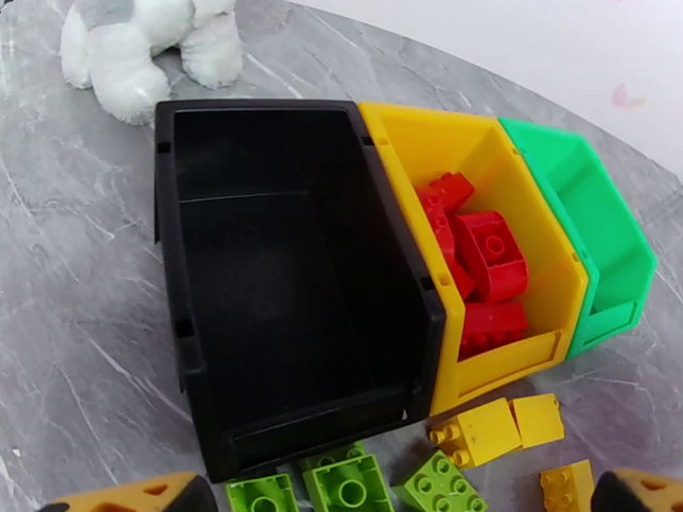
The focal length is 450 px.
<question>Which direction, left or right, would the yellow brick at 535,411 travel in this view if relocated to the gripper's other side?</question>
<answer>left</answer>
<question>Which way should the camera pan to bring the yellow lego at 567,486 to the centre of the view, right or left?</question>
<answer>right</answer>
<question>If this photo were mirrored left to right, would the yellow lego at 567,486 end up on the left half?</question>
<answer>yes</answer>
